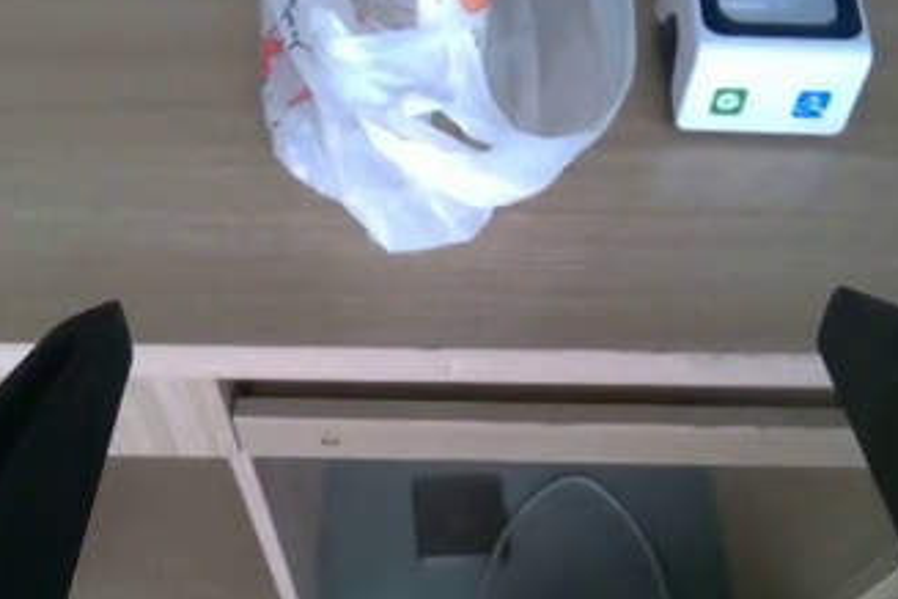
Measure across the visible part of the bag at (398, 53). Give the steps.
True size ≈ 20.4 cm
Edges: (265, 53), (632, 53)
Apparent size = 632 - 265 = 367 px
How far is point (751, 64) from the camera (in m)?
0.48
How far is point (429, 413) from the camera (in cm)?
53.3
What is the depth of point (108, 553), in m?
1.01
